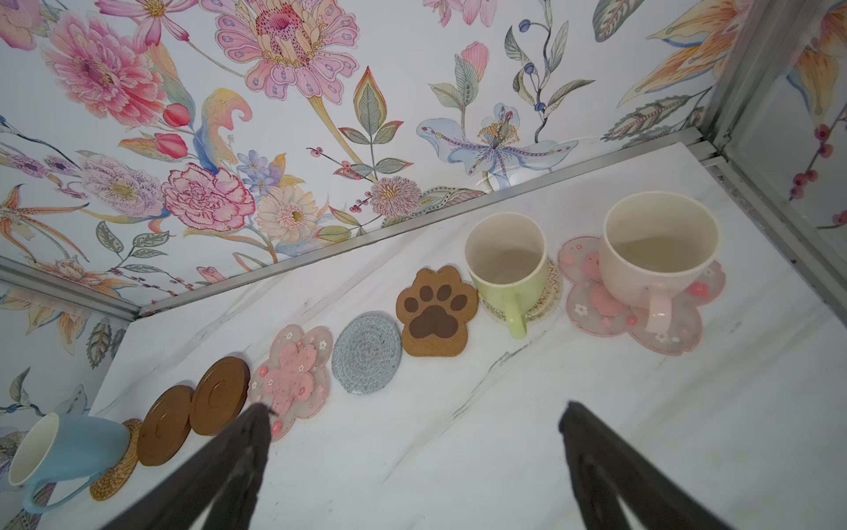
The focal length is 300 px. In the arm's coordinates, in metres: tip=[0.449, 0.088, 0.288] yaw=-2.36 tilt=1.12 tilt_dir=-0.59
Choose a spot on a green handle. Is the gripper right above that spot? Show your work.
Green handle: at (516, 319)
Where the gripper would land: (509, 454)
Offset right in the picture ≈ 0.035 m
Offset up in the picture ≈ 0.093 m
Picture right, in the arm's axes = (cos(yaw), sin(yaw)) = (cos(-2.36), sin(-2.36)) = (-0.710, -0.704)
Picture up, in the arm's axes = (-sin(yaw), cos(yaw)) = (0.704, -0.710)
Move = offset right × picture right + offset up × picture up = 0.035 × (-0.710, -0.704) + 0.093 × (0.704, -0.710) = (0.041, -0.091) m
Target = tip + move = (0.449, 0.088) + (0.041, -0.091) = (0.490, -0.003) m
Length of the move = √(0.041² + (-0.091)²) = 0.100 m
Lined up (within 0.02 m)? 0.100 ≥ 0.02, so no
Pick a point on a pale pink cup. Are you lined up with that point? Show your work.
Pale pink cup: at (660, 227)
Where the gripper would land: (509, 454)
Offset right in the picture ≈ 0.184 m
Offset up in the picture ≈ 0.167 m
Picture right, in the arm's axes = (cos(yaw), sin(yaw)) = (cos(-2.36), sin(-2.36)) = (-0.710, -0.704)
Picture up, in the arm's axes = (-sin(yaw), cos(yaw)) = (0.704, -0.710)
Move = offset right × picture right + offset up × picture up = 0.184 × (-0.710, -0.704) + 0.167 × (0.704, -0.710) = (-0.013, -0.248) m
Target = tip + move = (0.449, 0.088) + (-0.013, -0.248) = (0.436, -0.160) m
Length of the move = √((-0.013)² + (-0.248)²) = 0.248 m
Lined up (within 0.02 m)? 0.248 ≥ 0.02, so no
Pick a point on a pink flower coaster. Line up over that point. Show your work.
Pink flower coaster: at (289, 383)
Where the gripper would land: (509, 454)
Offset right in the picture ≈ -0.304 m
Offset up in the picture ≈ 0.091 m
Picture right, in the arm's axes = (cos(yaw), sin(yaw)) = (cos(-2.36), sin(-2.36)) = (-0.710, -0.704)
Picture up, in the arm's axes = (-sin(yaw), cos(yaw)) = (0.704, -0.710)
Move = offset right × picture right + offset up × picture up = -0.304 × (-0.710, -0.704) + 0.091 × (0.704, -0.710) = (0.280, 0.149) m
Target = tip + move = (0.449, 0.088) + (0.280, 0.149) = (0.729, 0.237) m
Length of the move = √(0.280² + 0.149²) = 0.317 m
Lined up before moving (within 0.02 m)? 0.317 ≥ 0.02, so no
